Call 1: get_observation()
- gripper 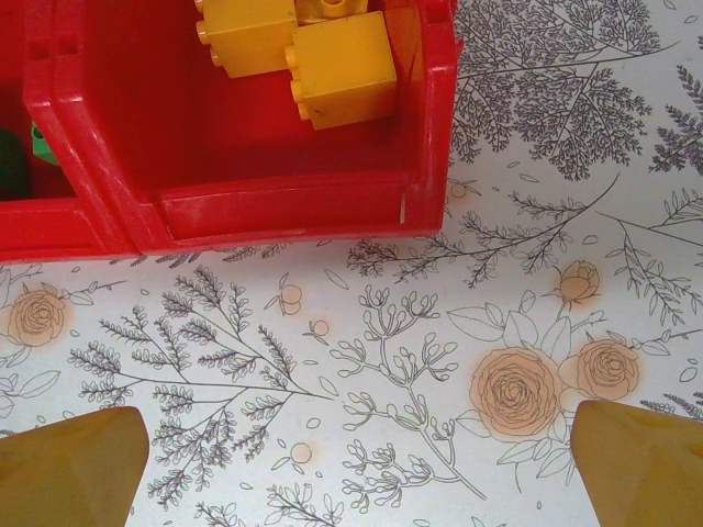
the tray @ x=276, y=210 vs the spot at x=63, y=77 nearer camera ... spot at x=63, y=77
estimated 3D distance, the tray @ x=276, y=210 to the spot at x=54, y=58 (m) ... 0.082
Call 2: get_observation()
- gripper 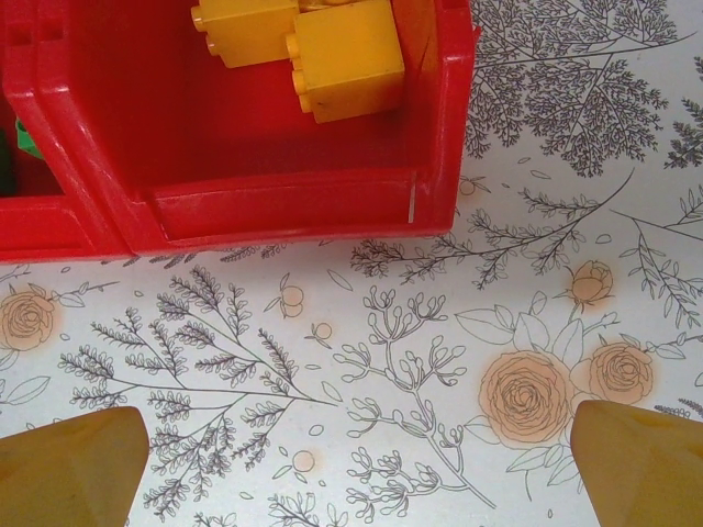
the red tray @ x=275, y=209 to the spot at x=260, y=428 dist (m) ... 0.095
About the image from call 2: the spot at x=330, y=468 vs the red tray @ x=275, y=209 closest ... red tray @ x=275, y=209
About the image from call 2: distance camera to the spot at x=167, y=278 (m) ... 0.190
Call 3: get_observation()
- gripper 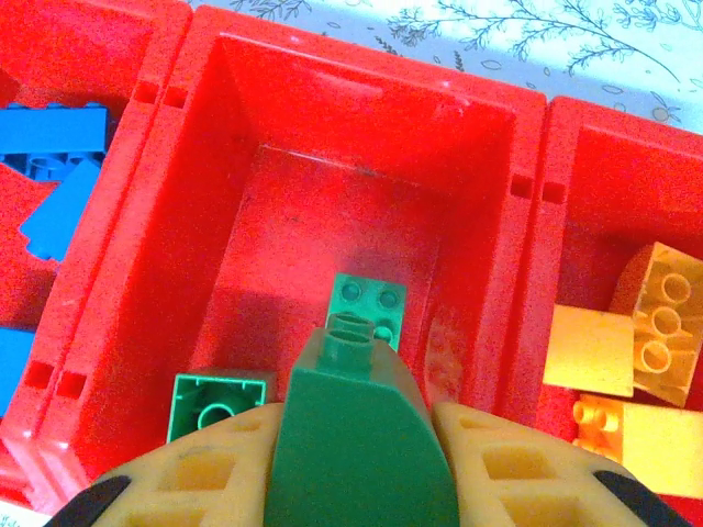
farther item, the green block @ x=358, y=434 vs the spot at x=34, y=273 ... spot at x=34, y=273
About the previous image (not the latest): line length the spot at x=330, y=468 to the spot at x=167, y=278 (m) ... 0.108
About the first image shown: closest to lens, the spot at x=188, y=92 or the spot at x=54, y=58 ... spot at x=54, y=58
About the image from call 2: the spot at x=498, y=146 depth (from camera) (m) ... 0.192
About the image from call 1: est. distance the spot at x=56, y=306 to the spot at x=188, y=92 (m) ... 0.119
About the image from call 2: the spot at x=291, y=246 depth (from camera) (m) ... 0.190
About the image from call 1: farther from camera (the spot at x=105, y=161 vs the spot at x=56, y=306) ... spot at x=56, y=306
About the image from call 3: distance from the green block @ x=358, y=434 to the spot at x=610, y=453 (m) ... 0.153
